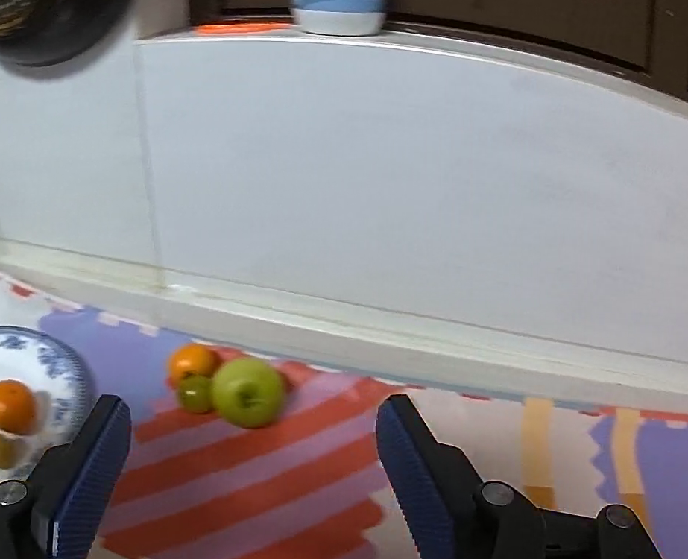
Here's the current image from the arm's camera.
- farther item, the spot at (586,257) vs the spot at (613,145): The spot at (586,257).
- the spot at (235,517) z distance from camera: 10 inches.
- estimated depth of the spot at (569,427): 13 inches.
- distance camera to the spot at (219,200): 13 inches.
